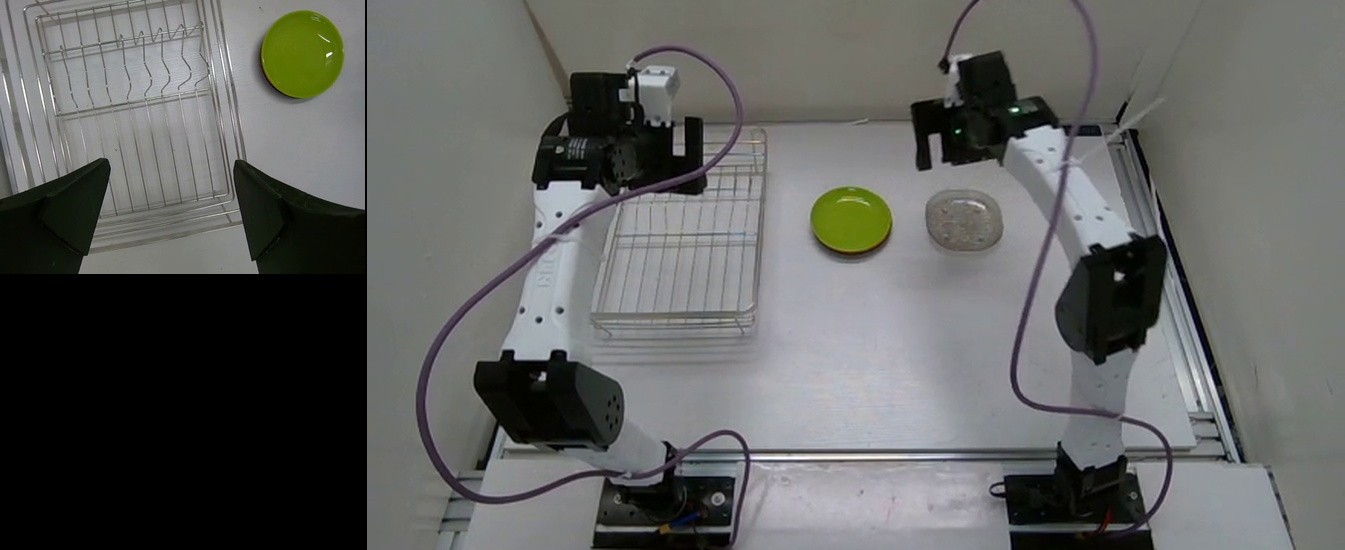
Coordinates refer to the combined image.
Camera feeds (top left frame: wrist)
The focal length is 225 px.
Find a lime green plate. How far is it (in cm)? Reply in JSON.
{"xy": [302, 52], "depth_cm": 40.7}
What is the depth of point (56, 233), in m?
0.088
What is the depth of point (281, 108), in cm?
42.2
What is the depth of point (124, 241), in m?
0.429
